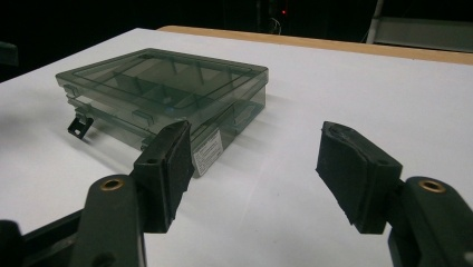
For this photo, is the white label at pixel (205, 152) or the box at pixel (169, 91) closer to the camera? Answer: the white label
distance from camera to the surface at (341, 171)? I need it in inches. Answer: approx. 3 inches
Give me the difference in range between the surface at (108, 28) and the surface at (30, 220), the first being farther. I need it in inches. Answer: approx. 33 inches
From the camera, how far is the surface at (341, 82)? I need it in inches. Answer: approx. 12 inches
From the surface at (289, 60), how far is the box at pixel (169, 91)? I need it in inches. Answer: approx. 8 inches
